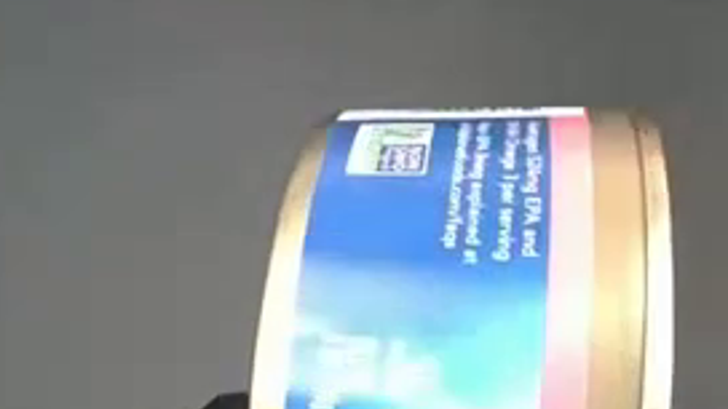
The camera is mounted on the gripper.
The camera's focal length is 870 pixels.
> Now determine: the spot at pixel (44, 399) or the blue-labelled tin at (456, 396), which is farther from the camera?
Of the spot at pixel (44, 399) and the blue-labelled tin at (456, 396), the more distant from the viewpoint is the spot at pixel (44, 399).
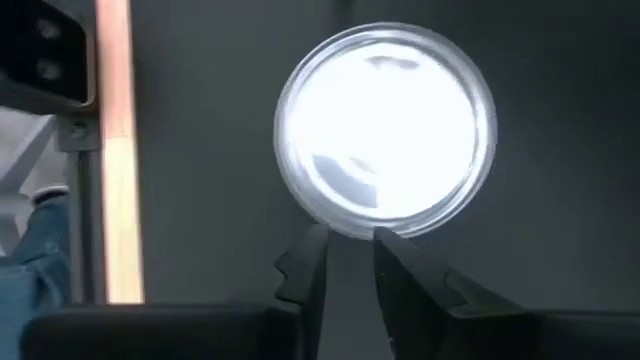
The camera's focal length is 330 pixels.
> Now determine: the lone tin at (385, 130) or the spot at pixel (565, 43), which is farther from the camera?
Of the lone tin at (385, 130) and the spot at pixel (565, 43), the more distant from the viewpoint is the spot at pixel (565, 43).
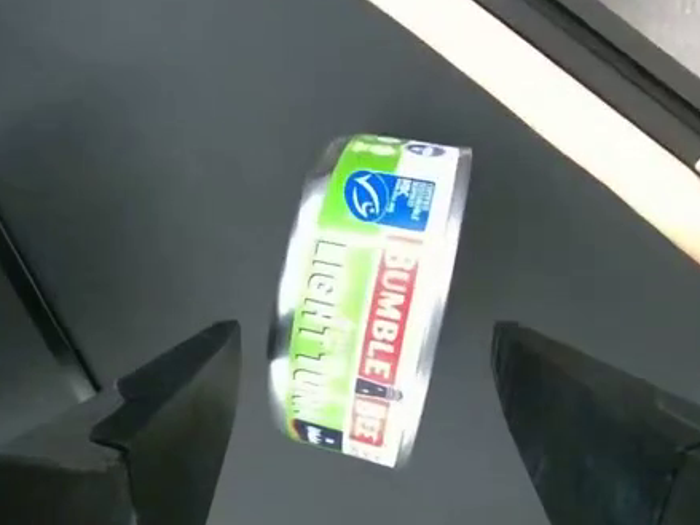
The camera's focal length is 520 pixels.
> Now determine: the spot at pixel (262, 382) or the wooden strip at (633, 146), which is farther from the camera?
Of the spot at pixel (262, 382) and the wooden strip at (633, 146), the more distant from the viewpoint is the spot at pixel (262, 382).
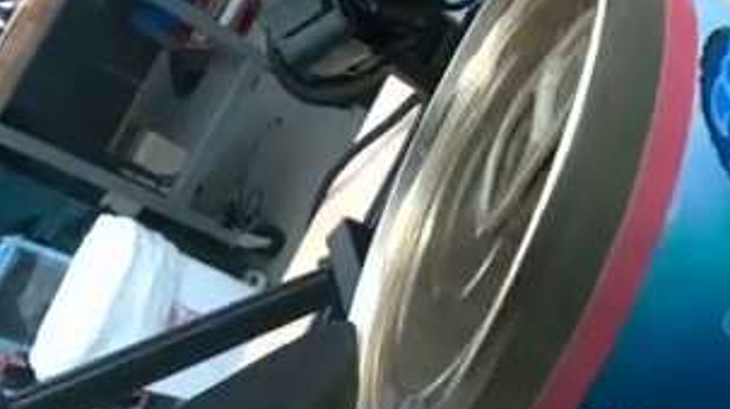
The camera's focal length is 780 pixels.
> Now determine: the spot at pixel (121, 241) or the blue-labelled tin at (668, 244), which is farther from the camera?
Of the spot at pixel (121, 241) and the blue-labelled tin at (668, 244), the more distant from the viewpoint is the spot at pixel (121, 241).
